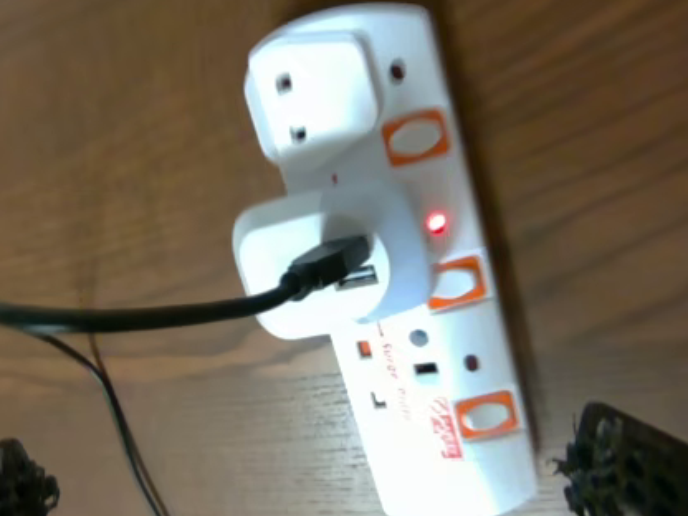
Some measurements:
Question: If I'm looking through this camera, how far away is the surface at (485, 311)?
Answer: 203 millimeters

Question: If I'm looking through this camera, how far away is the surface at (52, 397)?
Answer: 320 millimeters

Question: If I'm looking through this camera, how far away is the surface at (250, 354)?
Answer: 263 millimeters

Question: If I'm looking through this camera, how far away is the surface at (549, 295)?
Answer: 214 millimeters

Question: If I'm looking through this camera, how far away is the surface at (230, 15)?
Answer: 220 millimeters

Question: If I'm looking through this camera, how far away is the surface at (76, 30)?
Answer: 243 millimeters

